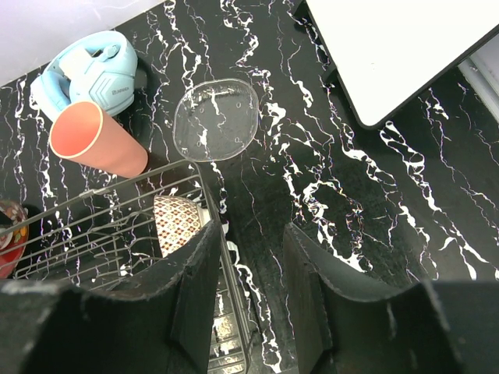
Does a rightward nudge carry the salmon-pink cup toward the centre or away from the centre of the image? Toward the centre
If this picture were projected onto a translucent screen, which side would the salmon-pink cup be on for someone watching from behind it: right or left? Right
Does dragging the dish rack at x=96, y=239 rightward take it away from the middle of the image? No
